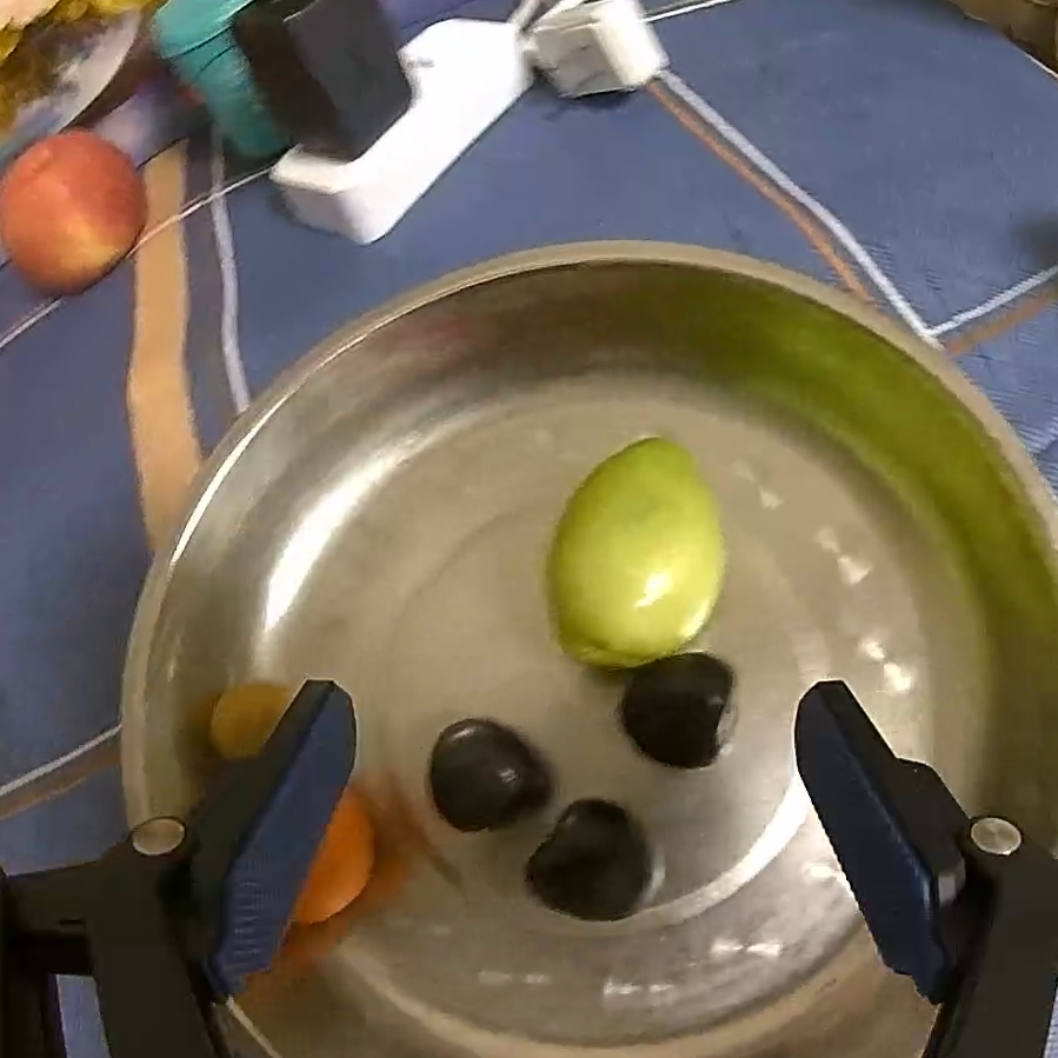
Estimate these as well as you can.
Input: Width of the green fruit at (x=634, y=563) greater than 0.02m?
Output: Yes
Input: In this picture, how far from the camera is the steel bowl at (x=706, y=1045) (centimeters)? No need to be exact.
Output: Close to 13cm.
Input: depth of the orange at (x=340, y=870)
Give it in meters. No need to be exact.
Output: The depth is 0.14m.
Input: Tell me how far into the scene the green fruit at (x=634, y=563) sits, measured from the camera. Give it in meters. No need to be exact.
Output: Around 0.15m.
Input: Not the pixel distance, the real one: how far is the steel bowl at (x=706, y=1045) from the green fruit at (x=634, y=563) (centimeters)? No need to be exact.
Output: Roughly 12cm in a straight line.
